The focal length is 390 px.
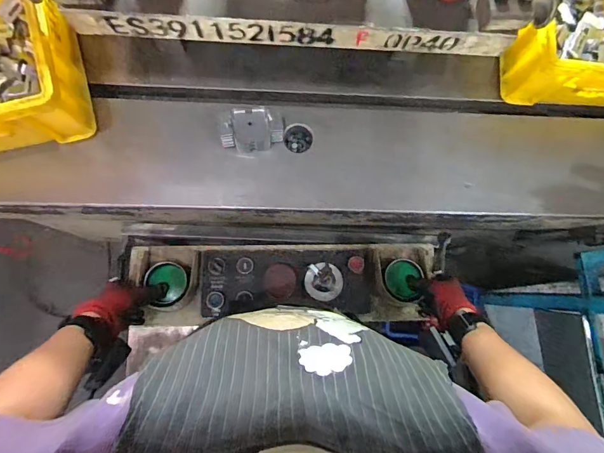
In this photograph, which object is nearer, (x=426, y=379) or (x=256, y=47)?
(x=426, y=379)

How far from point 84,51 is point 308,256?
492 millimetres

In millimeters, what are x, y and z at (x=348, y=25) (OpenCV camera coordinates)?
(61, -262, 503)

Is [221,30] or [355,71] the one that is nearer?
[221,30]

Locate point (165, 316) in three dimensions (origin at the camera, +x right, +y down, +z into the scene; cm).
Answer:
(-23.8, 15.8, 67.9)

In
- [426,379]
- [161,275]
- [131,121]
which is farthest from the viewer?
[161,275]

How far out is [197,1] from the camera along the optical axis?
483 mm

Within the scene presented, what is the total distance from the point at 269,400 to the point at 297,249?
17.23 inches

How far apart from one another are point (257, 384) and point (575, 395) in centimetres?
96.3

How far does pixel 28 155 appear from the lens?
23.23 inches

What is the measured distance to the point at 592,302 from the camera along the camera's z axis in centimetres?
86.0

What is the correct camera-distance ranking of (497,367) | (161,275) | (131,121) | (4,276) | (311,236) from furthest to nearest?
1. (4,276)
2. (311,236)
3. (161,275)
4. (131,121)
5. (497,367)

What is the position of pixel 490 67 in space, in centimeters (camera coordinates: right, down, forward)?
(31.2, -26.3, 63.3)

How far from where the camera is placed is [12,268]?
5.828ft

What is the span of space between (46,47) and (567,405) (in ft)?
2.42

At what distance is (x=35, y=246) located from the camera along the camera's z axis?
180.9 centimetres

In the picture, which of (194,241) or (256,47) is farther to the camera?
(194,241)

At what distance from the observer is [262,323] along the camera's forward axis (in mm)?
358

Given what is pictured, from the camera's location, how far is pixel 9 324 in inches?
70.82

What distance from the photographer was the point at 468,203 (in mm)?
618

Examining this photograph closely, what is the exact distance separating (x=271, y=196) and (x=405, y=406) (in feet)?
1.28

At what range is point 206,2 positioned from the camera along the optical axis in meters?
0.48

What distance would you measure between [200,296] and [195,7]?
0.45 metres
